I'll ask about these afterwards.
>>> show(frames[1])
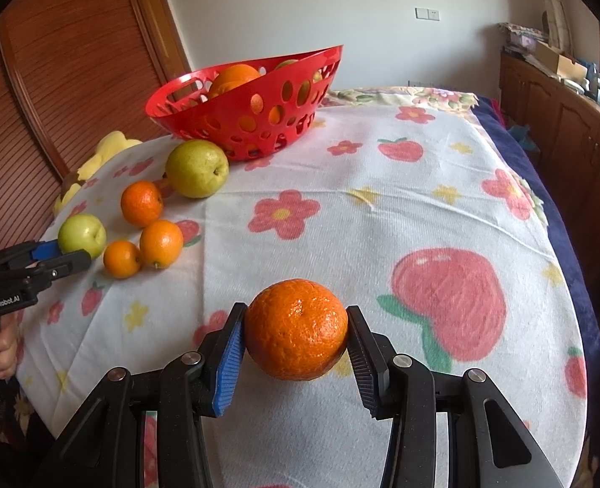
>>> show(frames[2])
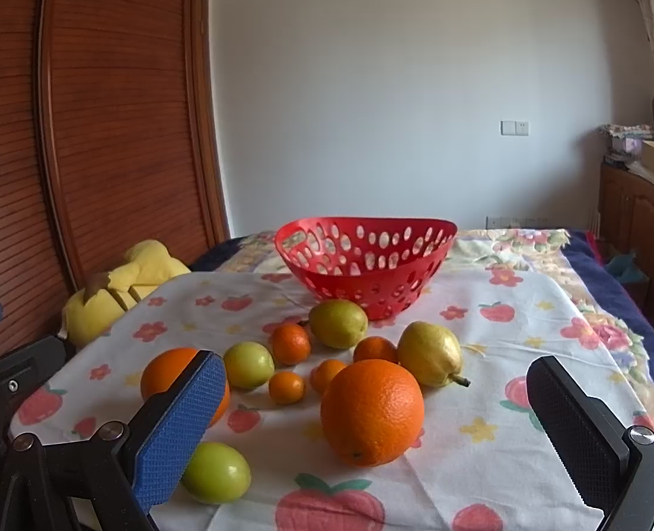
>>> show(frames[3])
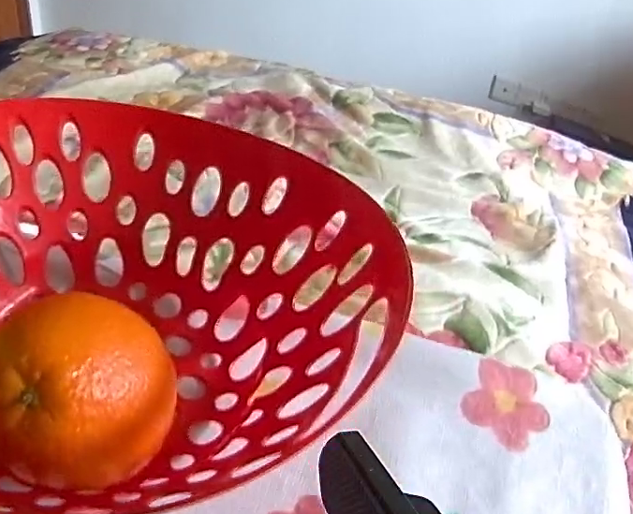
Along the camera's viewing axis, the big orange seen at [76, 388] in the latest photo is 16.5 cm out.
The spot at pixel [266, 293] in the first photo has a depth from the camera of 10.8 cm.
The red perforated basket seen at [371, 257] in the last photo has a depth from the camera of 23.5 cm.
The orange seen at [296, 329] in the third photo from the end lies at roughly 9.5 cm from the camera.
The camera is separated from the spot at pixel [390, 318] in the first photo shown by 13.1 cm.
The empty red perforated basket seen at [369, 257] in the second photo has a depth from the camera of 58.6 cm.
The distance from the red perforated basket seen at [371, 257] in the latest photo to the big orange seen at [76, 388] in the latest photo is 12.5 cm.
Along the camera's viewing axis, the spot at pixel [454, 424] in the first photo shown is 5.7 cm out.
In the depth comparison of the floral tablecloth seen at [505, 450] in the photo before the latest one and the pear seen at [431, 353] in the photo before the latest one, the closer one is the floral tablecloth.
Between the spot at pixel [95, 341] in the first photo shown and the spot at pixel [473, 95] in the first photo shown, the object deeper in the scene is the spot at pixel [473, 95] in the first photo shown.
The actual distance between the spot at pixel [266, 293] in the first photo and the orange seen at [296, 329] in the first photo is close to 2.2 cm.
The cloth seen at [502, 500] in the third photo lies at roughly 25.3 cm from the camera.
